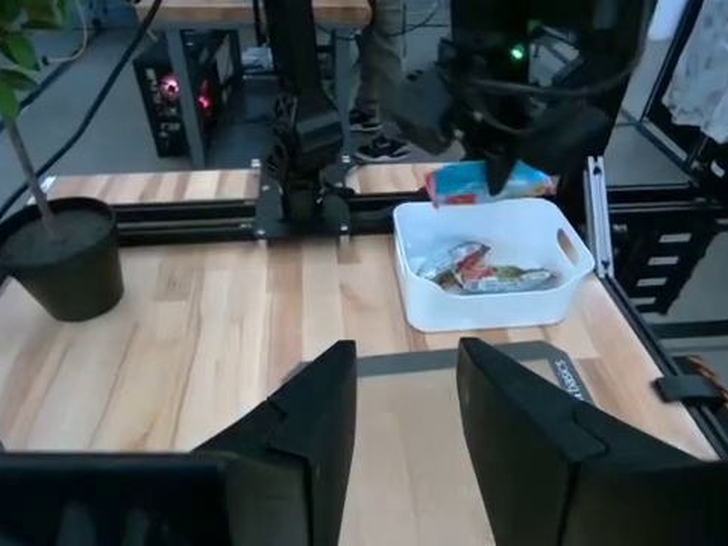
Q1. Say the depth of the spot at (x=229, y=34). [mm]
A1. Looks like 2879 millimetres.

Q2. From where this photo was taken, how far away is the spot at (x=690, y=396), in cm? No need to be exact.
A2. 46 centimetres or so.

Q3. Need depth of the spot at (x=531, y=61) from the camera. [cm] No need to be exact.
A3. I'd estimate 35 centimetres.

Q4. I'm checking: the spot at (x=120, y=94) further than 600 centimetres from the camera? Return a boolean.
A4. false

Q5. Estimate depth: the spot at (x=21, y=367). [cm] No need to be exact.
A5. The spot at (x=21, y=367) sits about 49 centimetres away.

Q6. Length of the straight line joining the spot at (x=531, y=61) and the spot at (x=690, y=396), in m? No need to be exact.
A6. Straight line: 0.35 metres.

